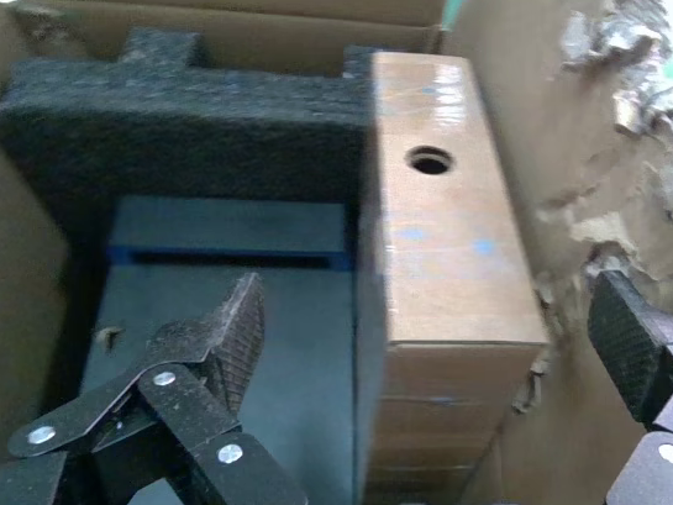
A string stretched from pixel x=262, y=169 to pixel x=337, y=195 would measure 55mm.
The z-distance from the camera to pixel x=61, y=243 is 420mm.
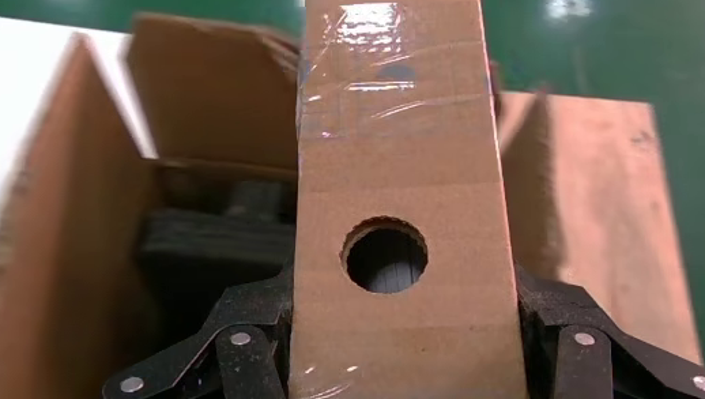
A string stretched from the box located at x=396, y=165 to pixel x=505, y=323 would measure 45mm.
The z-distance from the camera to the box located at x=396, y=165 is 143mm.
